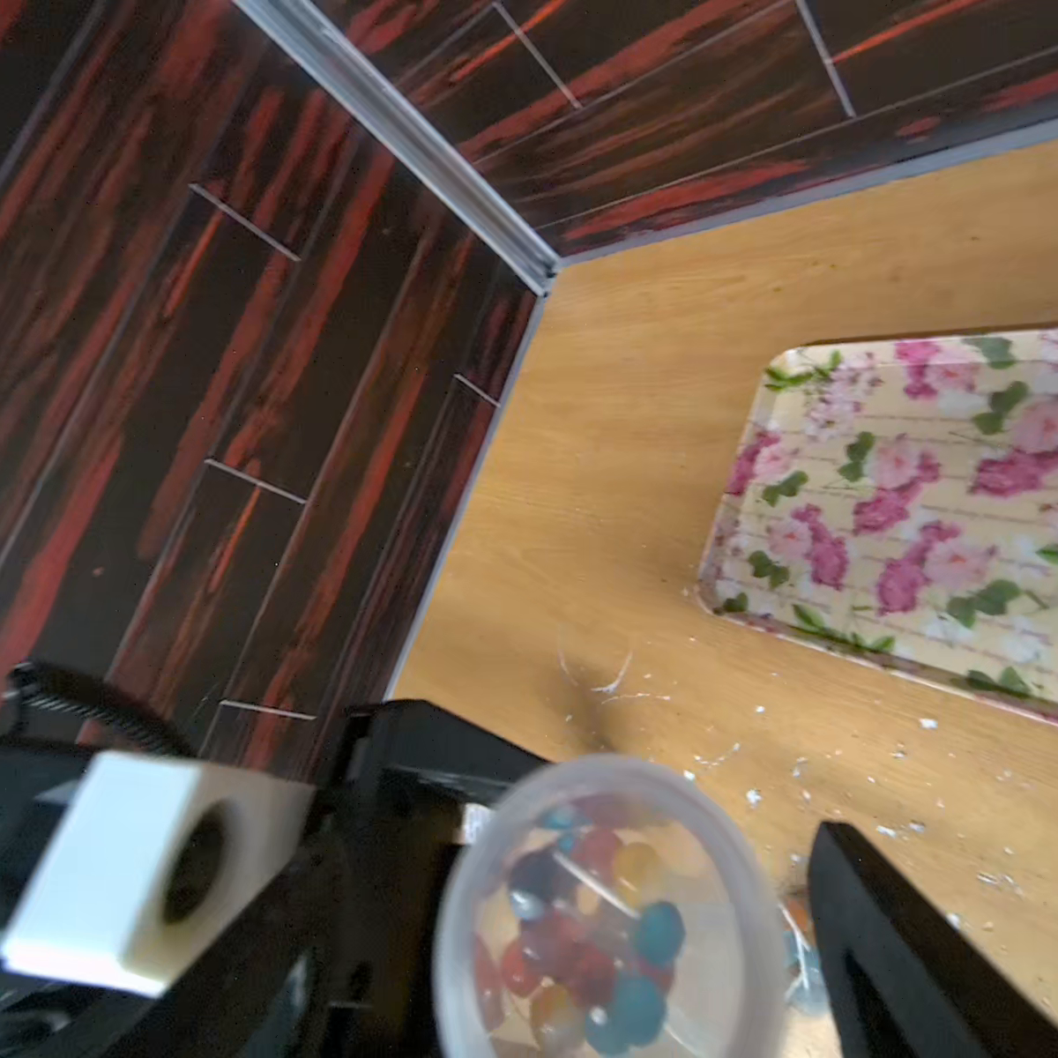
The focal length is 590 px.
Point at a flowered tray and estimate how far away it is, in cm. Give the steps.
Position in the image: (1018, 516)
Endpoints: (982, 699), (1043, 330)
Apparent size = √((1043 − 982)² + (699 − 330)²) = 374 px
Physical size ≈ 21.3 cm
Distance from the camera = focal length × physical size / apparent size = 590 × 21.3 / 374 = 33.6 cm
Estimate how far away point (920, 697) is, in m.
0.349
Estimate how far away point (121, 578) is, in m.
0.590
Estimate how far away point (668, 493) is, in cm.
53.2
